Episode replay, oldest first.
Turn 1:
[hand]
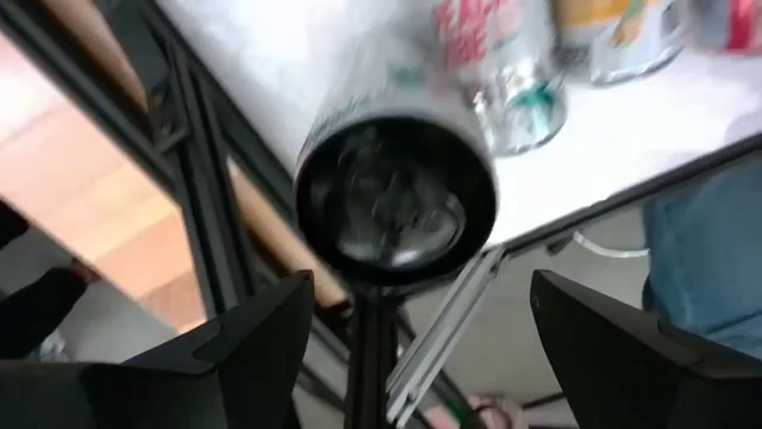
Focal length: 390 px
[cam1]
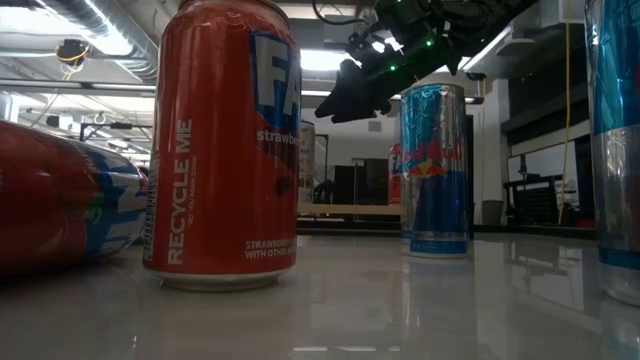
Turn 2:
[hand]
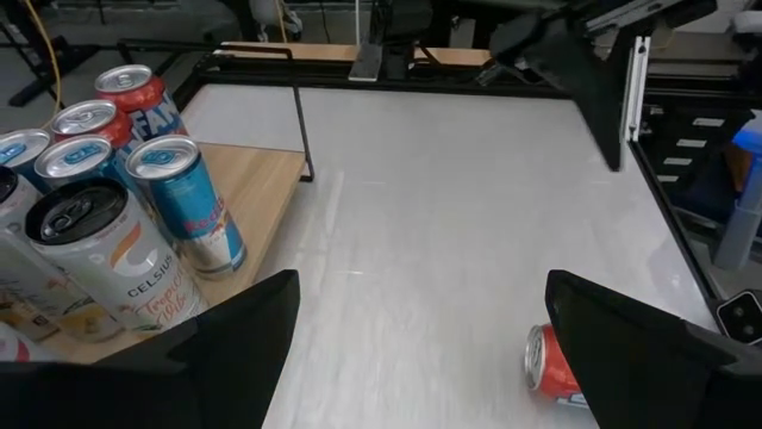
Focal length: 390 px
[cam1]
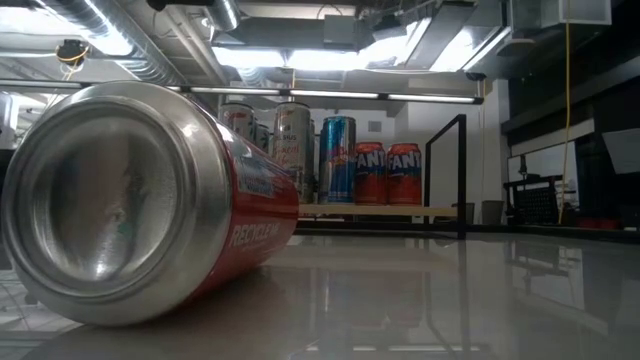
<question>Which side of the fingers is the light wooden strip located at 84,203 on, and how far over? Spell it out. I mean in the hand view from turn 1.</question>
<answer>left: two hundred thirty-seven millimetres</answer>
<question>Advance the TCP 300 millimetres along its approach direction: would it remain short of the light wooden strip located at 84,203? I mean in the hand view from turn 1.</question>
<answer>no</answer>
